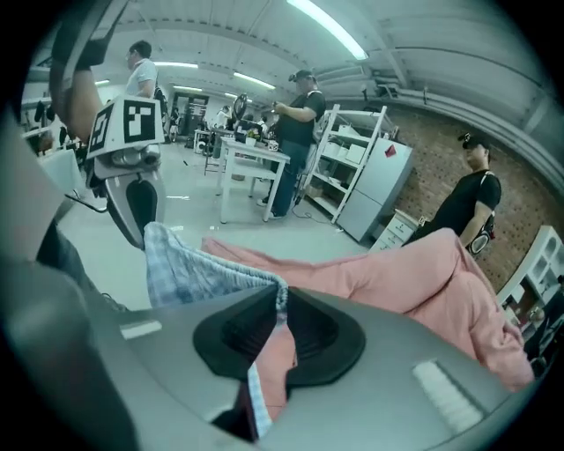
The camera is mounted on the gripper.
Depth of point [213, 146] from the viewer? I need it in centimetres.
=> Roughly 332.2 centimetres.
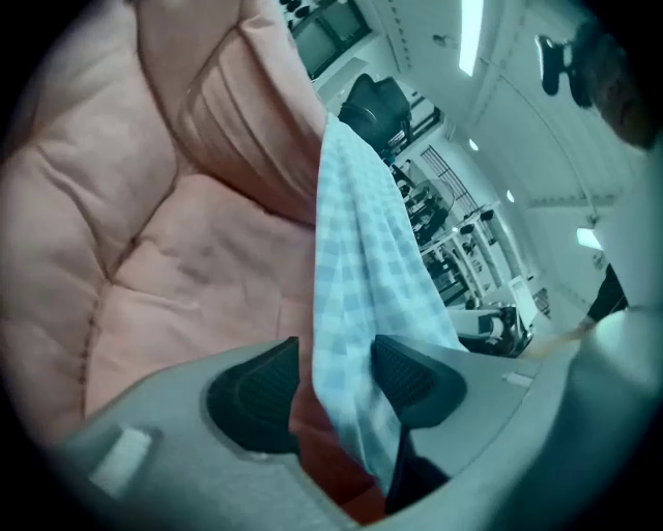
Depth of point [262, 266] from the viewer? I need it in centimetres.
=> Roughly 19.8 centimetres.
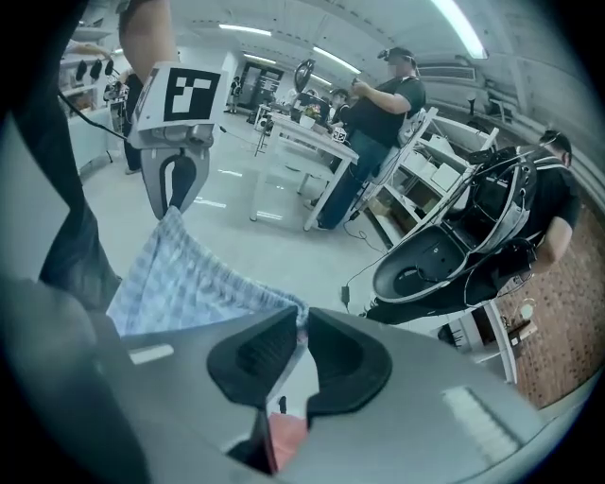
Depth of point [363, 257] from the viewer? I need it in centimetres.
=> Roughly 143.5 centimetres.
